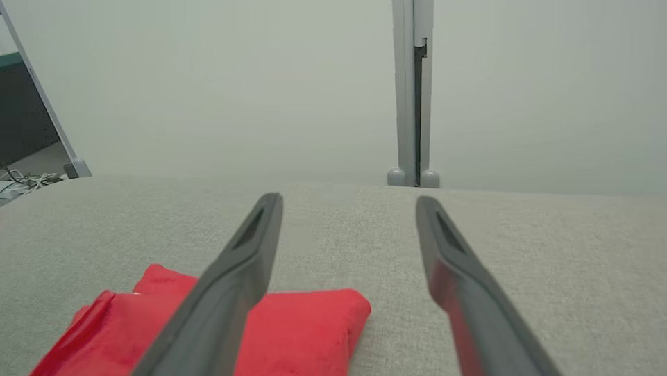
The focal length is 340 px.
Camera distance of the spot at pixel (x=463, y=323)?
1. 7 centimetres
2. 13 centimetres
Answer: 1.
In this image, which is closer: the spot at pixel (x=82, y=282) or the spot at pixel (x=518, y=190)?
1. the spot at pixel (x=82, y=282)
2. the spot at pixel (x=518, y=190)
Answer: 1.
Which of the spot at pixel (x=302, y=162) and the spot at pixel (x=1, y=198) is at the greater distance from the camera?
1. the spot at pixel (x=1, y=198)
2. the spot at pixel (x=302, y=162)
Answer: 1.
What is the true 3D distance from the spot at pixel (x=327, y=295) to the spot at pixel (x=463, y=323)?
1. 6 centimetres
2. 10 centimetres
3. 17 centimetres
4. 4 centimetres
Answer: 3.
